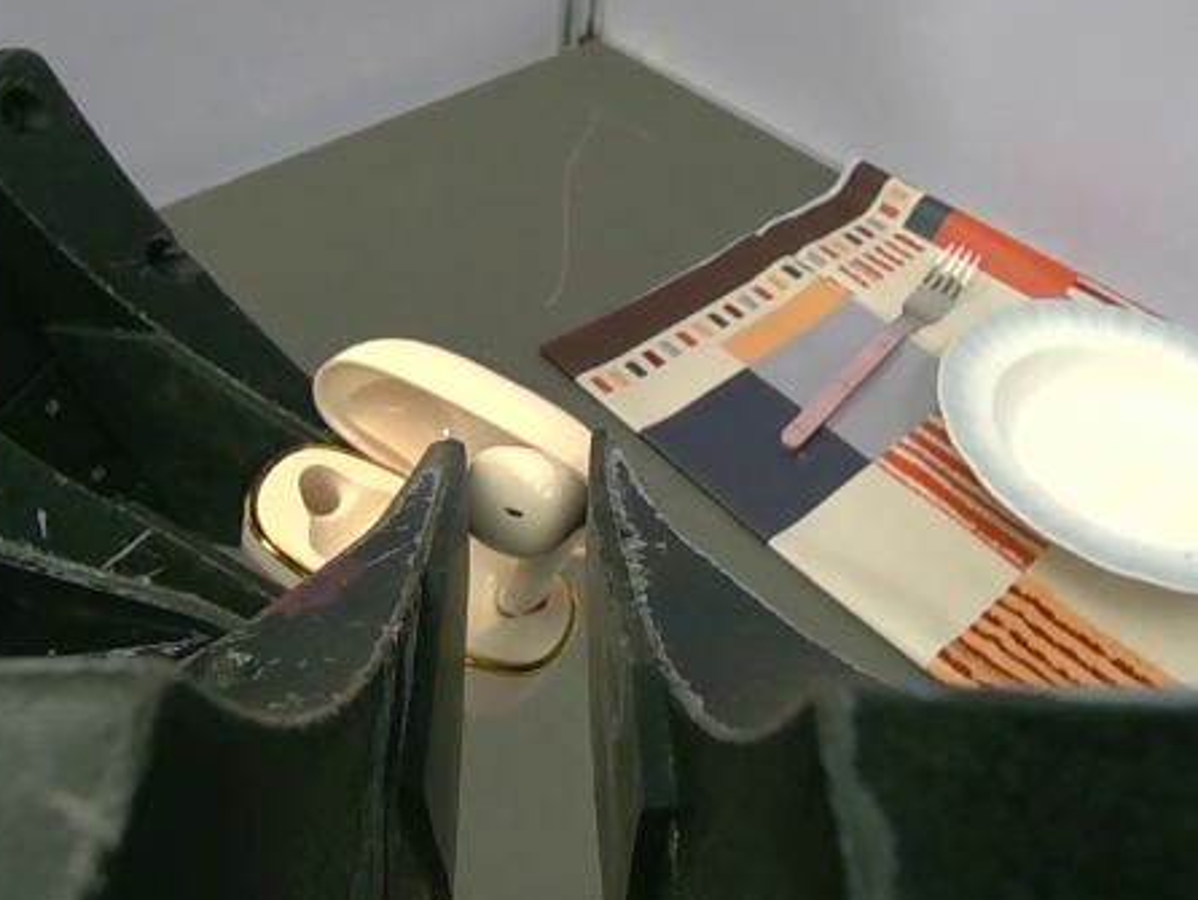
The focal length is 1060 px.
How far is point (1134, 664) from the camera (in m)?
0.478
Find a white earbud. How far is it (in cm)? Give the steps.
Location: (522, 495)
Edges: (526, 447), (526, 613)
Size in pixels = 613 - 447 = 166 px
Physical size ≈ 2.5 cm
Distance = focal length · physical size / size in pixels = 1060 · 2.5 / 166 = 16.0 cm
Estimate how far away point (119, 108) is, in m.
0.694
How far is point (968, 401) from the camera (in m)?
0.557
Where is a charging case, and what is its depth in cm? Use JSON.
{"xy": [396, 396], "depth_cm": 16.2}
